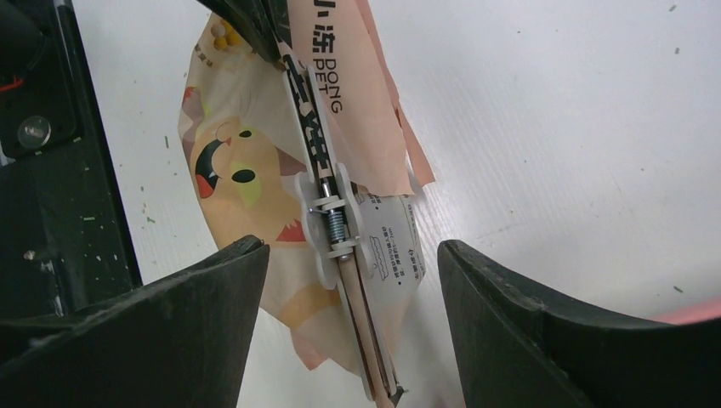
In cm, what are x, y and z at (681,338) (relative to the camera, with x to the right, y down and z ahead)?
(3.6, 1.5, 4.0)

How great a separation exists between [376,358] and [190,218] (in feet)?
0.706

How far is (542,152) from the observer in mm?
290

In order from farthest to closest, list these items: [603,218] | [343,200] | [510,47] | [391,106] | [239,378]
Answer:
[510,47]
[603,218]
[391,106]
[343,200]
[239,378]

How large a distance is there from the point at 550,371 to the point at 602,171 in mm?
279

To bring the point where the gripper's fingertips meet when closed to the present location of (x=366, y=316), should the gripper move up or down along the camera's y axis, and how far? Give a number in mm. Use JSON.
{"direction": "down", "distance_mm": 31}

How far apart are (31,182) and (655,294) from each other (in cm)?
51.8

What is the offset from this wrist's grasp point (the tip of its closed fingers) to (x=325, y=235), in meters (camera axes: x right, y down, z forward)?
(-0.011, -0.004, 0.004)

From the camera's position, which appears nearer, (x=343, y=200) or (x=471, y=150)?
(x=343, y=200)

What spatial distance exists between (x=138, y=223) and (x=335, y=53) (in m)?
0.231

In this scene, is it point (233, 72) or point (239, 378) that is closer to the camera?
point (239, 378)

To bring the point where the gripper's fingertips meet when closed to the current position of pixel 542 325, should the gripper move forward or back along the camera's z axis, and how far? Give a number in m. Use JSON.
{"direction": "back", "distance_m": 0.084}

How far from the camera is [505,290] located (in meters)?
0.091

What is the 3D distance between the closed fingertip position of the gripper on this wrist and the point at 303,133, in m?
0.053

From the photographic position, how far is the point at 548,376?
0.200ft

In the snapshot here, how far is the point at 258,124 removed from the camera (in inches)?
7.66

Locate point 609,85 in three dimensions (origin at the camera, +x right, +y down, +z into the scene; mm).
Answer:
(203, -95, 293)

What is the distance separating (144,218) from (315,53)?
0.720 feet

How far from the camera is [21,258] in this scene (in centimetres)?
31.0

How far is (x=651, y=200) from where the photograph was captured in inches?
10.91

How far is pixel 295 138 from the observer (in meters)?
0.187

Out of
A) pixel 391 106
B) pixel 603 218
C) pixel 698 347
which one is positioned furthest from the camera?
pixel 603 218

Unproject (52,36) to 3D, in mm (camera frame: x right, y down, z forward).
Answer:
(-284, -154, 337)

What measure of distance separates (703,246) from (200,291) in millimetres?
345

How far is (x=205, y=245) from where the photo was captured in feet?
0.992

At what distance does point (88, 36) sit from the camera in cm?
34.3

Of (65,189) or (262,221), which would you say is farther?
(65,189)
